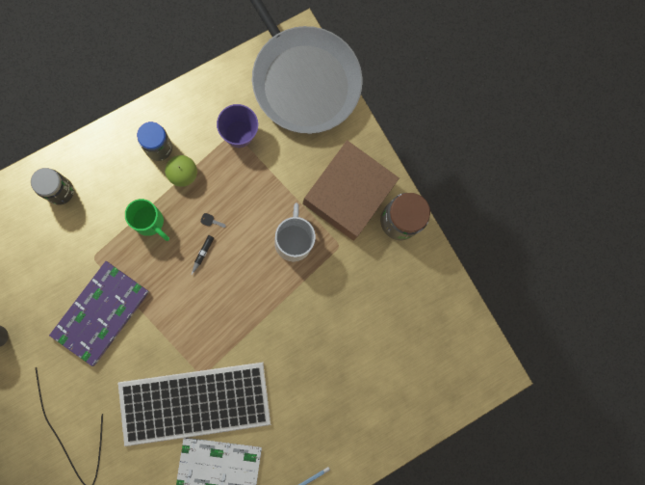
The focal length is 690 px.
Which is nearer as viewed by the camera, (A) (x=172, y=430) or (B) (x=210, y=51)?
(A) (x=172, y=430)

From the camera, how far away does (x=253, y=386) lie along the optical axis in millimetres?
1444

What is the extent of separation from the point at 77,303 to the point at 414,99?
1.495 metres

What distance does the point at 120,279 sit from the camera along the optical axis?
4.727ft

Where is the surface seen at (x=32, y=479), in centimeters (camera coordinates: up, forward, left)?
(-48.2, 140.1, 59.0)

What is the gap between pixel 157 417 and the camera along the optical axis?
4.653 feet

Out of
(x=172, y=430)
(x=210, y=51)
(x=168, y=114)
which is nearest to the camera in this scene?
(x=172, y=430)

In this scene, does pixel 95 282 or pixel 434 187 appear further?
pixel 434 187

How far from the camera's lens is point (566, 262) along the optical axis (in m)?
2.462

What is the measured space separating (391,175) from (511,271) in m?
1.137

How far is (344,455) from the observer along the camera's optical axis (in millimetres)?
1455

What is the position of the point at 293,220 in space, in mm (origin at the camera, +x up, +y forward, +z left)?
(46, 1421, 60)

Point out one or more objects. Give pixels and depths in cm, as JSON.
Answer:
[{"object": "box", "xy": [350, 190], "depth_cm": 145.2}, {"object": "pan", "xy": [302, 73], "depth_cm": 154.3}, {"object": "jar", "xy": [405, 216], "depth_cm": 140.3}]

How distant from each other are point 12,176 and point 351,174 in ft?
2.369

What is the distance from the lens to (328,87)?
1.544 metres

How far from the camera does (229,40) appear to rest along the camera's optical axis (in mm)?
2462

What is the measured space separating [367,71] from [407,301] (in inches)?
48.47

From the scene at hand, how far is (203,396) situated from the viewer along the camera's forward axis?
143.0 cm
